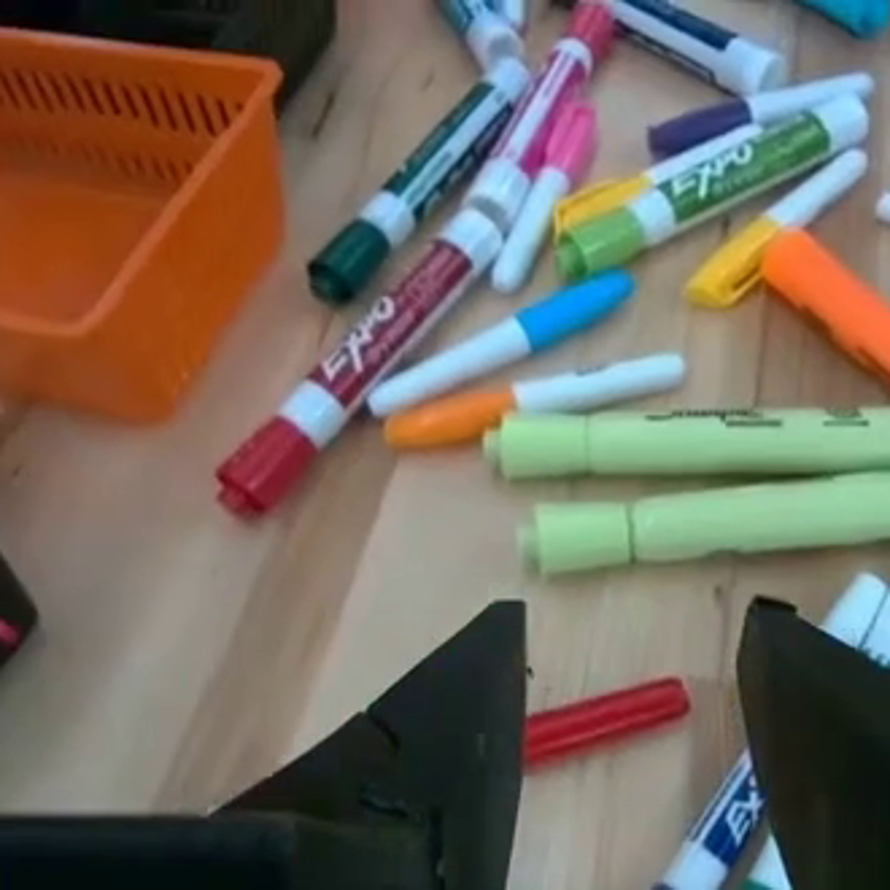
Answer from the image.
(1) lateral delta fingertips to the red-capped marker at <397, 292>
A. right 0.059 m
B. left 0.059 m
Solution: B
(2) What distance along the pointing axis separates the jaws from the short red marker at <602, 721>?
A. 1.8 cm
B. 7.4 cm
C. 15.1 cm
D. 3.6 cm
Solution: B
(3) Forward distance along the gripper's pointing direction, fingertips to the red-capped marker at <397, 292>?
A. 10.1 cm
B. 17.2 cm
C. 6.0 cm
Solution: B
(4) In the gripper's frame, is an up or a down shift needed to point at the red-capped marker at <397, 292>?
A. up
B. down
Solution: A
